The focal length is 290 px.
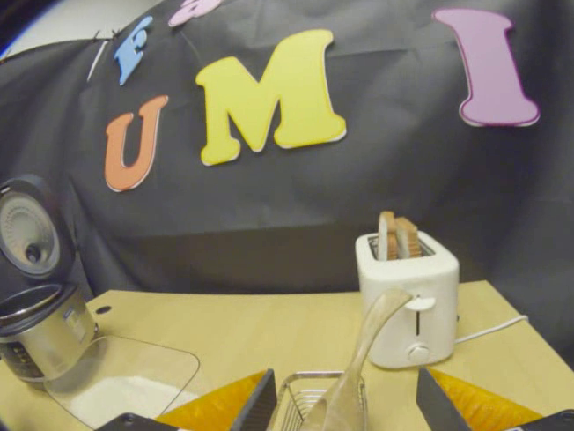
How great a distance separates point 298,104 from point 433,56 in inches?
11.07

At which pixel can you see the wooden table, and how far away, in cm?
[239,330], 49.1 cm

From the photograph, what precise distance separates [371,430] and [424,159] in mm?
476

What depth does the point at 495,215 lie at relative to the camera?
43.9 cm

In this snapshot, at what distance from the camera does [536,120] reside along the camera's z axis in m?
0.353

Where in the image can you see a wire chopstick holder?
(323,427)

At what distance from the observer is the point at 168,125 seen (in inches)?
28.44

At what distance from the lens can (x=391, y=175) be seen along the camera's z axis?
495 millimetres

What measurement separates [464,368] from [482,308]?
0.583 ft

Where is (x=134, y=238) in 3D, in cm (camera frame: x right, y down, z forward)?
(-47.5, 5.4, 80.5)

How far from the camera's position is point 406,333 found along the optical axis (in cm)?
30.0

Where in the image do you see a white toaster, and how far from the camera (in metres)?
(414, 309), 0.283 metres

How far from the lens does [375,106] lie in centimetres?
48.3

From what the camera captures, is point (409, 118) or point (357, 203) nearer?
point (409, 118)

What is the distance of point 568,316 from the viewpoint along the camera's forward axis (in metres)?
0.349

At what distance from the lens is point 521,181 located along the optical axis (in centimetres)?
39.7

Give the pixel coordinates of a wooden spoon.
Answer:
[358, 357]

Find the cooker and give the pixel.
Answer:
[37,326]

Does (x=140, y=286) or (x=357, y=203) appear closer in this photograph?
(x=357, y=203)

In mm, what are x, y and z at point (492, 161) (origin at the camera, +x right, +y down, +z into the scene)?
(352, -129, 415)

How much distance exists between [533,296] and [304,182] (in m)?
0.540

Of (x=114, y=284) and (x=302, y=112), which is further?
(x=114, y=284)
